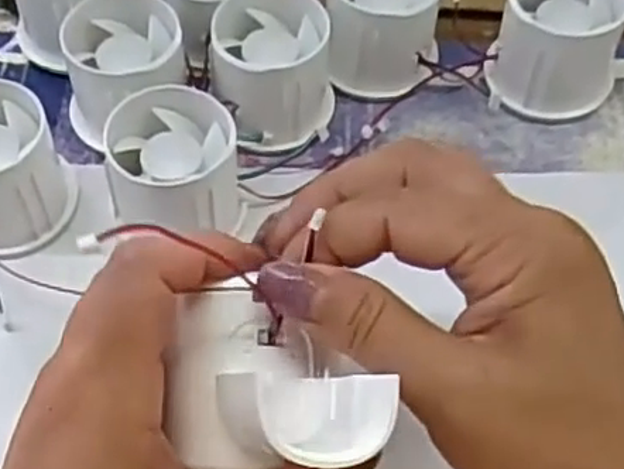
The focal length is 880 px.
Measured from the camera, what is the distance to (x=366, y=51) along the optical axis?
0.399 metres

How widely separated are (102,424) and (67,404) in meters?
0.012

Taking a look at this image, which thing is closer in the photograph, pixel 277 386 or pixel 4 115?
pixel 277 386

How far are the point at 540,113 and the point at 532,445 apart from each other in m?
0.234

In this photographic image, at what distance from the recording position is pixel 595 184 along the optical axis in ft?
1.299

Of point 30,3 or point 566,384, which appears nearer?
point 566,384

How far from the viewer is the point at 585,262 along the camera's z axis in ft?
0.726

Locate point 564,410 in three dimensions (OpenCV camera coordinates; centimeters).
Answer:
(6.0, 4.2, 21.0)

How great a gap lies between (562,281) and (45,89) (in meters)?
0.293

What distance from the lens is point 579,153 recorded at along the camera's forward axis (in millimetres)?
406

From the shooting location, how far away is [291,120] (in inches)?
15.29

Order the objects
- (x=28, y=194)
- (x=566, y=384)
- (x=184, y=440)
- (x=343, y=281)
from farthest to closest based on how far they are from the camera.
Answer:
(x=28, y=194) > (x=184, y=440) > (x=343, y=281) > (x=566, y=384)

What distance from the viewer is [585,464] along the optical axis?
0.211m

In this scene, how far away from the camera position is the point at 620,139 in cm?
40.9

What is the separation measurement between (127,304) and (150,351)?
0.014m

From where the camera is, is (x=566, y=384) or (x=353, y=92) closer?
(x=566, y=384)

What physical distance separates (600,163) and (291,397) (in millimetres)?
219

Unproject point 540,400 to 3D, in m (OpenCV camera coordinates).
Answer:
(0.054, 0.039, 0.210)

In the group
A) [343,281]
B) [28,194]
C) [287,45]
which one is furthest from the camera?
[287,45]

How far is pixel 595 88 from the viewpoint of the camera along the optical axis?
41.2 cm

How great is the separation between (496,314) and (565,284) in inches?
0.74

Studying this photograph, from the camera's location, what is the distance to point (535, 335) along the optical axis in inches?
8.40

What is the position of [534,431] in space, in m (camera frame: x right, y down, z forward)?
(0.053, 0.047, 0.211)
